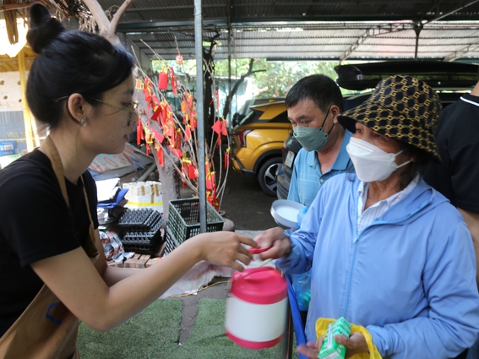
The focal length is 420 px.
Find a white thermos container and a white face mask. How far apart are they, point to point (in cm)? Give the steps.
White thermos container: pixel (257, 307), depth ≈ 107.0 cm
White face mask: pixel (372, 160), depth ≈ 117.2 cm
Gap across the image ≈ 50.3 cm
Depth gap = 117.2 - 107.0 = 10.2 cm
Distance = sqrt(gap across the image^2 + depth gap^2) = sqrt(50.3^2 + 10.2^2) = 51.3 cm
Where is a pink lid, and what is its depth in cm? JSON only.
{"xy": [259, 285], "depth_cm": 110.5}
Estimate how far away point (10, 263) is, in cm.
93.1
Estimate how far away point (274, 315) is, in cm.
109.7
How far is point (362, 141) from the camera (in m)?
1.202
